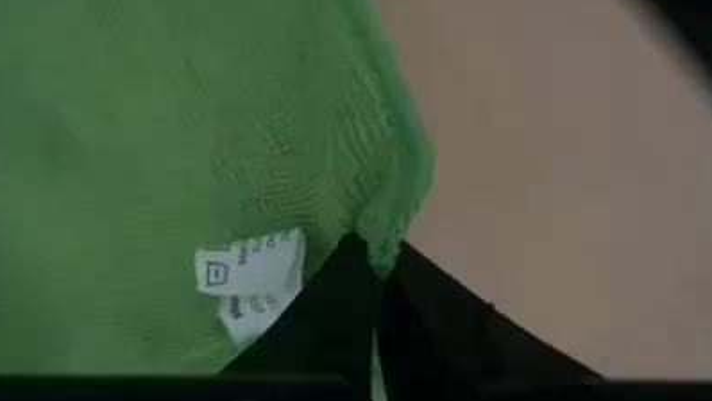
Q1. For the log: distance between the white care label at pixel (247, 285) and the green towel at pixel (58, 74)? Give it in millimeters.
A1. 64 mm.

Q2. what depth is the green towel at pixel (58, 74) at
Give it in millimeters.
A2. 125 mm.

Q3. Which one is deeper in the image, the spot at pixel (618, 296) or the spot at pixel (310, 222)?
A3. The spot at pixel (618, 296).

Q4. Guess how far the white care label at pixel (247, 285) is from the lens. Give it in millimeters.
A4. 122 mm.

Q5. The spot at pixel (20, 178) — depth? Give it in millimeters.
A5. 124 mm.

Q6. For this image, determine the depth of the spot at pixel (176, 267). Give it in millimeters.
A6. 126 mm.

